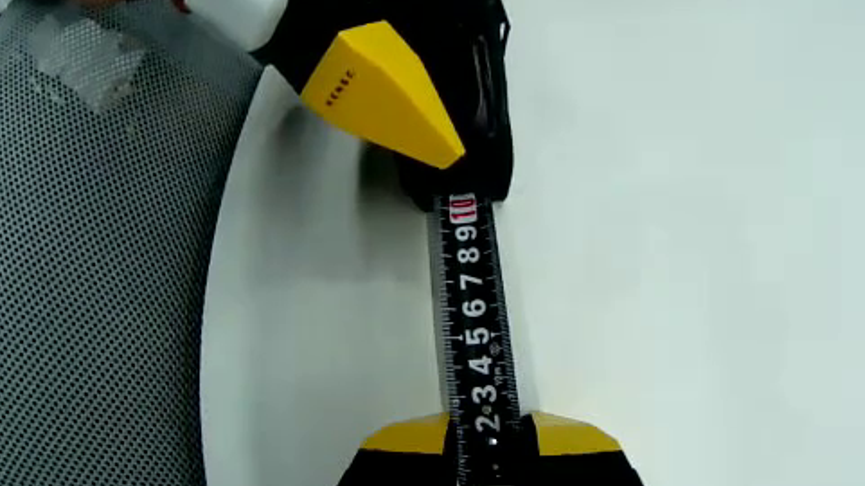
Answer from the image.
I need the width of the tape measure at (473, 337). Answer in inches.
1
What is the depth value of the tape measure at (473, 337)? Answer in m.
0.13
